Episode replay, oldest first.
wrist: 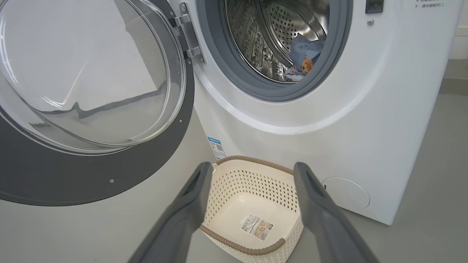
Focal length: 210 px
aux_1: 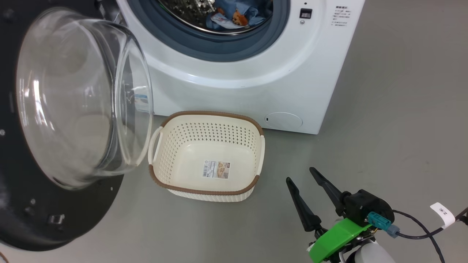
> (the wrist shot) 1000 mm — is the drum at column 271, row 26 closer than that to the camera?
yep
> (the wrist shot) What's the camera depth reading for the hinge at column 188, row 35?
roughly 489 mm
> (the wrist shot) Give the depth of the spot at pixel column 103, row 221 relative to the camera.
roughly 679 mm
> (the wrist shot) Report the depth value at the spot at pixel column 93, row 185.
roughly 355 mm
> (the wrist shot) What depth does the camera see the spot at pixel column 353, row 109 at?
roughly 332 mm
